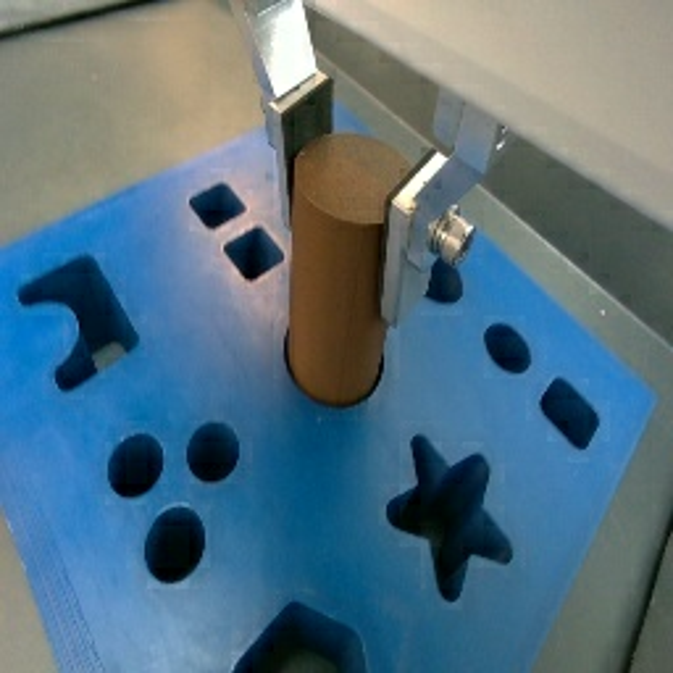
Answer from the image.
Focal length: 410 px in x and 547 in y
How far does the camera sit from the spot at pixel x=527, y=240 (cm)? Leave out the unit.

31.8

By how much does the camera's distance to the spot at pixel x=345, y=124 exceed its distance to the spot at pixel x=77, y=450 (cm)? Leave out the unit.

11.9

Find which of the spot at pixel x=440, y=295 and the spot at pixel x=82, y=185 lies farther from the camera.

spot at pixel x=82, y=185

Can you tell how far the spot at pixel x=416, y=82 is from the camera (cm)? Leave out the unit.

35.7

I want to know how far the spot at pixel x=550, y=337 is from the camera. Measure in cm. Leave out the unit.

20.1

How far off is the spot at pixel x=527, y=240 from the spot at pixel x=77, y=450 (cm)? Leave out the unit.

31.2

